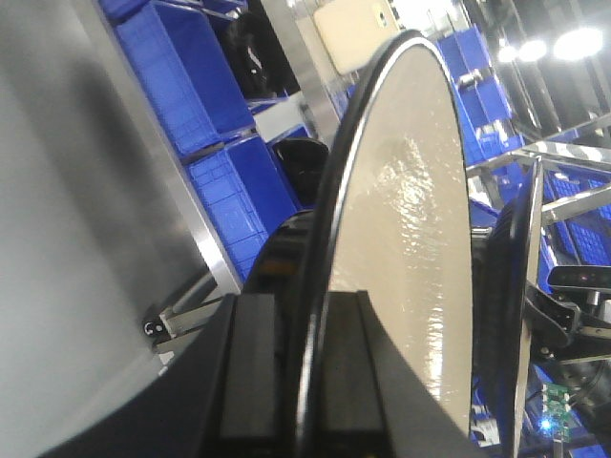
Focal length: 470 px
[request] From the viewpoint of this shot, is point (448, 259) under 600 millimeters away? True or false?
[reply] true
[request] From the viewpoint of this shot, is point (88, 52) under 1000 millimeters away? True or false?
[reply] false
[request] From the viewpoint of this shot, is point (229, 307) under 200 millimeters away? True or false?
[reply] true
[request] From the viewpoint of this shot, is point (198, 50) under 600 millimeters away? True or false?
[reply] false
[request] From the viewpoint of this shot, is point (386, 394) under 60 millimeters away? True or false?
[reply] false
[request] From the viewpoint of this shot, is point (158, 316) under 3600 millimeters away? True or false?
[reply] true
